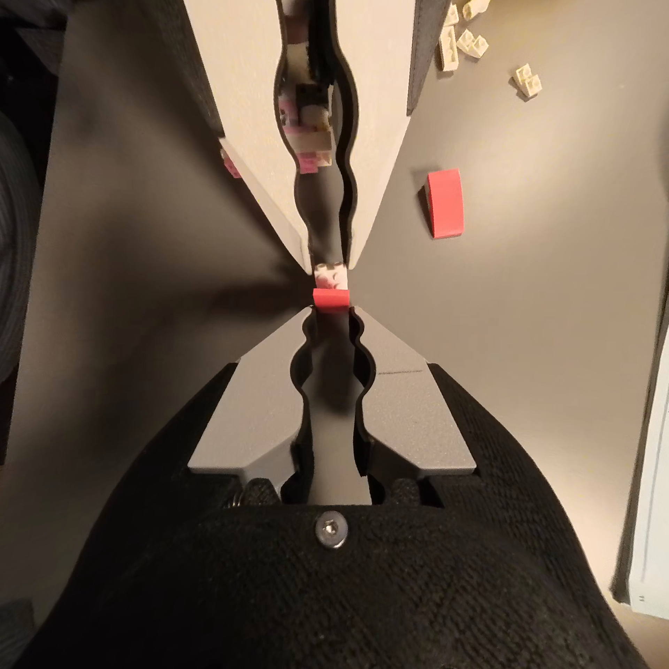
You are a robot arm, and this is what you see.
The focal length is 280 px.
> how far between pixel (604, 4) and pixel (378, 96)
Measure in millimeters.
191
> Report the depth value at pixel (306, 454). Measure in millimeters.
147
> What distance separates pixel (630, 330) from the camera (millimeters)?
146
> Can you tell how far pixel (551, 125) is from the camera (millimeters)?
158
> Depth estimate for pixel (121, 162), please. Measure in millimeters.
171
